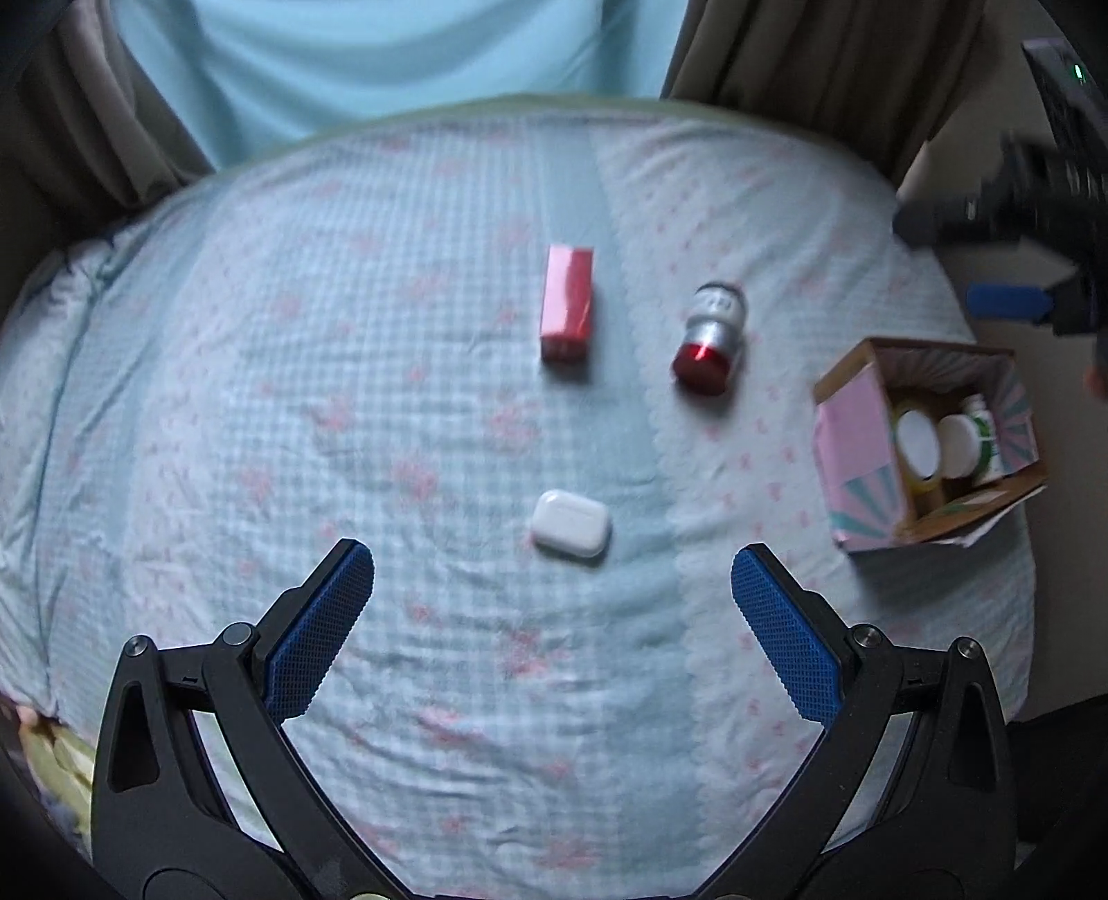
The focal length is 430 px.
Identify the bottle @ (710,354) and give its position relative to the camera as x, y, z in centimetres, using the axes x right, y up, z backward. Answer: 13.0, 6.0, -33.5
